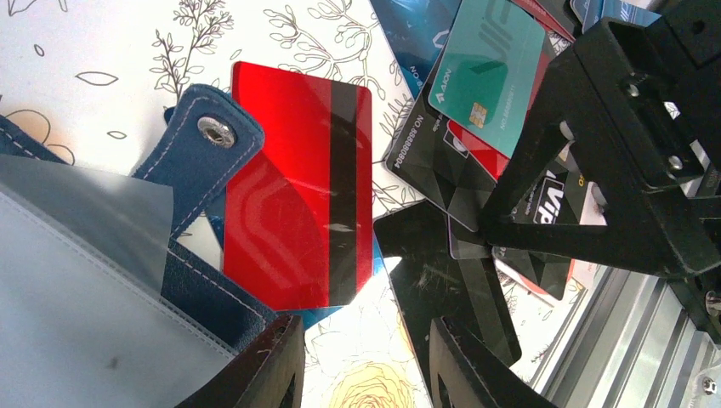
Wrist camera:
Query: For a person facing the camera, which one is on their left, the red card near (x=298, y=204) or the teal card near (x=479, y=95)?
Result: the teal card
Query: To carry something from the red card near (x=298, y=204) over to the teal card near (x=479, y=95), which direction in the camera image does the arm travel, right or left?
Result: right
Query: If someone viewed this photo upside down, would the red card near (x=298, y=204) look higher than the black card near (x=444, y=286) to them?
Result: no
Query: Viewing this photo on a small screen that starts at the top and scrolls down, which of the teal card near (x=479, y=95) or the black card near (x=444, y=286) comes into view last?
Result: the black card
